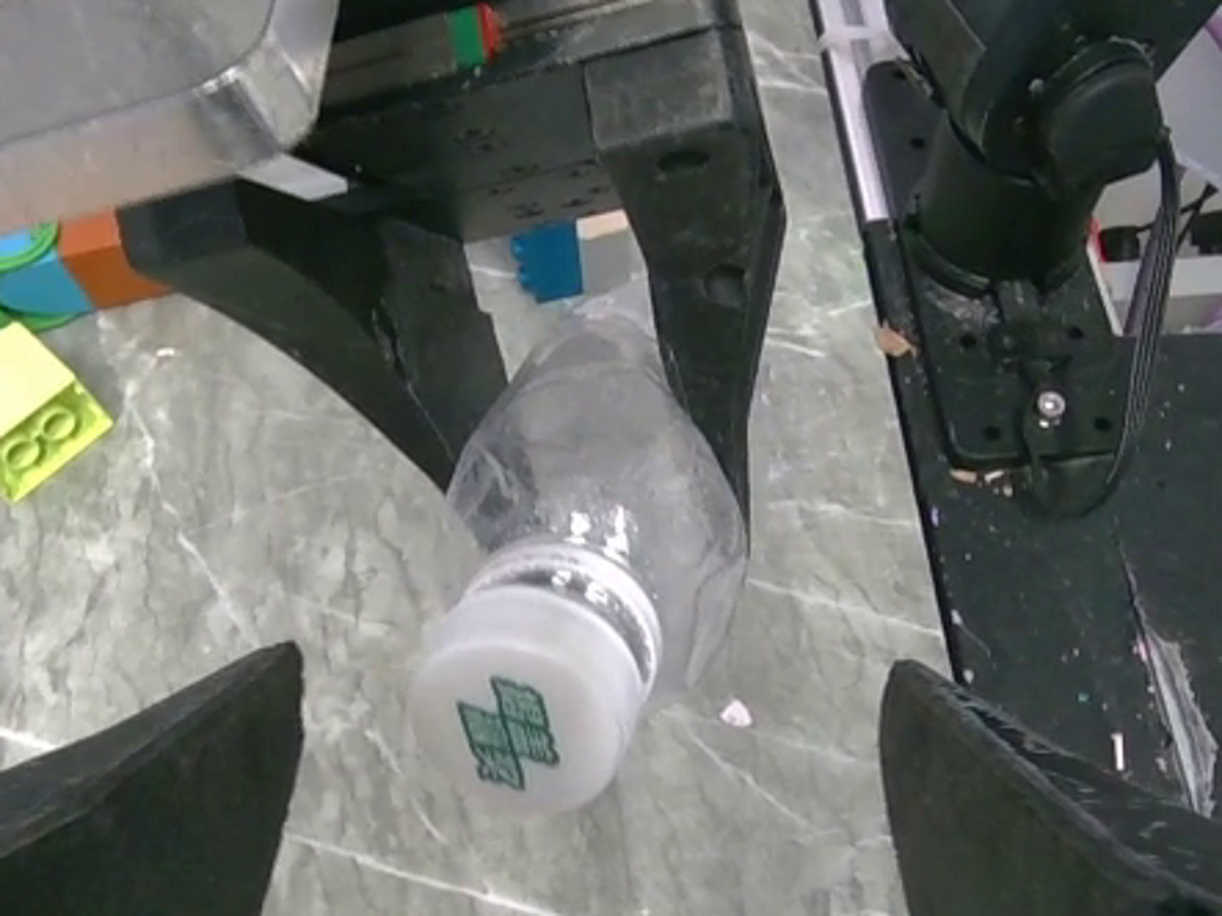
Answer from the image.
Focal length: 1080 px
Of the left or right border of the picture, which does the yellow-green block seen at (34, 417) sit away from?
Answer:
right
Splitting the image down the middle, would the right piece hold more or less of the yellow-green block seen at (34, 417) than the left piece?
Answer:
less
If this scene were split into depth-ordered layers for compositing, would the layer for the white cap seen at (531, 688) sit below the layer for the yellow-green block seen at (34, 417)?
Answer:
no
